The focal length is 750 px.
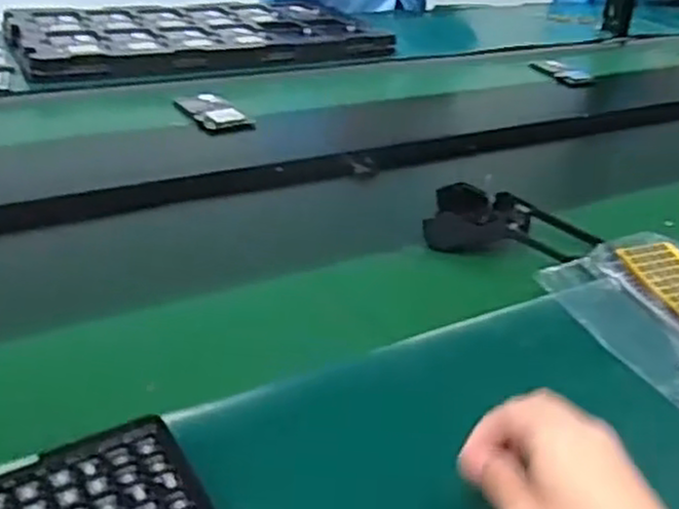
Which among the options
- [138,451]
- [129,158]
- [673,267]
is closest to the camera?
[138,451]

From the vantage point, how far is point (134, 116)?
96.5 cm

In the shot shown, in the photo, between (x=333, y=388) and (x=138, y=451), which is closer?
(x=138, y=451)

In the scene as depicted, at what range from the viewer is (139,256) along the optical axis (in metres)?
0.776

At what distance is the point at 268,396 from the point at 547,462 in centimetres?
19.1

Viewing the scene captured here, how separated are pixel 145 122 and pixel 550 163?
692mm

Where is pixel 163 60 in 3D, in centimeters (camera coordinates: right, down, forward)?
(-25.7, -28.6, 110.4)

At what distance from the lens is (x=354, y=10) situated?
161.5 centimetres

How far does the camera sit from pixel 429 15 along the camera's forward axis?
5.679ft

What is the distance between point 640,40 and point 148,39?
3.133 ft

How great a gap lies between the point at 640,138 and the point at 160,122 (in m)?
0.764

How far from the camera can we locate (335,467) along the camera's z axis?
0.458 m

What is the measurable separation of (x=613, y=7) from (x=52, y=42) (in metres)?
1.046

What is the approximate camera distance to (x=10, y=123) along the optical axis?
0.918m

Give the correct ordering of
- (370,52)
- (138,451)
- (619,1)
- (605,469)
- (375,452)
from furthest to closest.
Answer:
(619,1), (370,52), (375,452), (138,451), (605,469)

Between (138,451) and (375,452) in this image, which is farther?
(375,452)

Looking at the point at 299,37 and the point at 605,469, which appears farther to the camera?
the point at 299,37

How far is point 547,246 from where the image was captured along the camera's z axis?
681 mm

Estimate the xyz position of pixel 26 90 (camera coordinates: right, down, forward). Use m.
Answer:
(-0.413, -0.218, 1.013)

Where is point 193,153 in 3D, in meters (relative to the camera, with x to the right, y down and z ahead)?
(-0.178, -0.125, 0.930)

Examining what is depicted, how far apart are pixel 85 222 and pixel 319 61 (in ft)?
1.759

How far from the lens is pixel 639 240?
679 mm

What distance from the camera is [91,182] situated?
2.857ft
